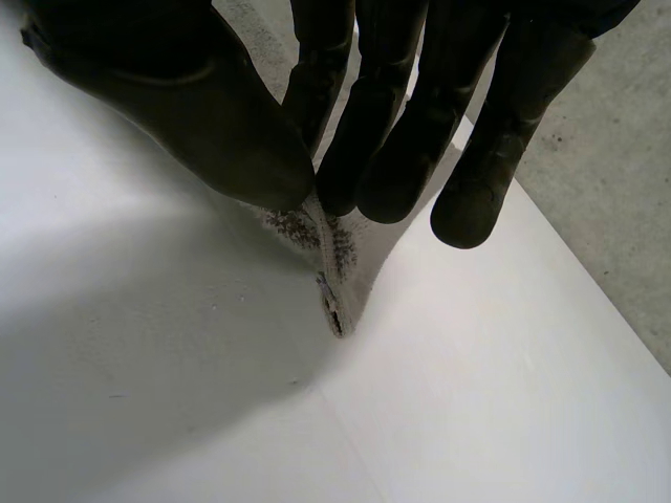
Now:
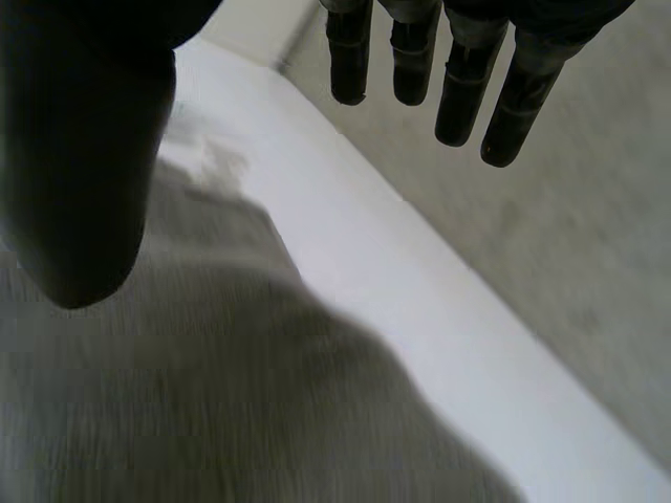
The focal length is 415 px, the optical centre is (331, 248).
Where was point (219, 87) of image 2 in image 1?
out of view
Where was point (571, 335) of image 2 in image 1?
[537, 160]
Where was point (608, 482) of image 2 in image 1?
[541, 266]
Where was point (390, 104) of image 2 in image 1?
out of view
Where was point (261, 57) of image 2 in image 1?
out of view
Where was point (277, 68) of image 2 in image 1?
out of view
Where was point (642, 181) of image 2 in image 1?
out of view
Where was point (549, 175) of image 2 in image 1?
out of view
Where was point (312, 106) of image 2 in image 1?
out of view
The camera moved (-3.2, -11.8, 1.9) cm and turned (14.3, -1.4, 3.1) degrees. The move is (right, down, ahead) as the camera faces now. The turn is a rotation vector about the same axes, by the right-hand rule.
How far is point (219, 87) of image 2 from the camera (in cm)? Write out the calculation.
Match in image 1: out of view, so can't triangulate
Estimated depth ~ 62.4 cm
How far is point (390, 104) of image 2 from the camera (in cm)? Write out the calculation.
Match in image 1: out of view, so can't triangulate
Estimated depth ~ 75.7 cm
